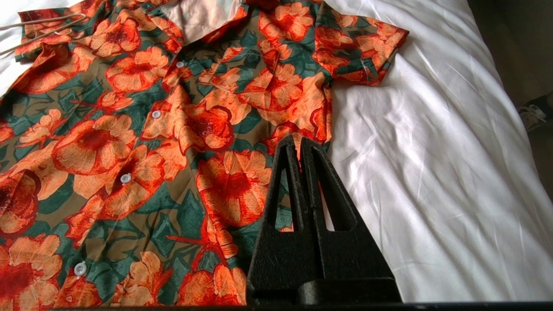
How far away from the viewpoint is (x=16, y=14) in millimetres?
560

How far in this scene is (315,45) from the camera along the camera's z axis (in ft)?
1.50

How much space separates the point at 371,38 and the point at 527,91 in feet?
3.67

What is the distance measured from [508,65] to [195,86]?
1.44m

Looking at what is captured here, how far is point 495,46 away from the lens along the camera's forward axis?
1.30 metres

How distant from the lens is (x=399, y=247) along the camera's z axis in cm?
29.6

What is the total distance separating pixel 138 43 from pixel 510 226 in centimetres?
59.9

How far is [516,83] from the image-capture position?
1196 mm

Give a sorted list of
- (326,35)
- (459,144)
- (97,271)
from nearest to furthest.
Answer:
(97,271) < (459,144) < (326,35)

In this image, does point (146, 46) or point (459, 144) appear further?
point (146, 46)

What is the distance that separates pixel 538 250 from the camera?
0.955 feet

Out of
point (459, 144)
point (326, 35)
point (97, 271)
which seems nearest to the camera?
point (97, 271)

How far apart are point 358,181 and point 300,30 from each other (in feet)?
0.95

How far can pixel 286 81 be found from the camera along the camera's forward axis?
0.43 meters

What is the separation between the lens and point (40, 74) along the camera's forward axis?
456 mm

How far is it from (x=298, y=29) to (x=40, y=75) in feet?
1.43

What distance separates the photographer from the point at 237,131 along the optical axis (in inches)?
14.79

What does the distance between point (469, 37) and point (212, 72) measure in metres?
0.45

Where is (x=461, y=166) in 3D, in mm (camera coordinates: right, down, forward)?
(226, 11, 342)

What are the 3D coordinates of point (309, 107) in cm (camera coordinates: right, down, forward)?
(4.4, -6.9, 38.9)

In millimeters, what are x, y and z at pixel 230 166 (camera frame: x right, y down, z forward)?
(-60, 12, 352)

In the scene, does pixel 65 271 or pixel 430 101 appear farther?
pixel 430 101

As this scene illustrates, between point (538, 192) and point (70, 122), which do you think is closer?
point (538, 192)
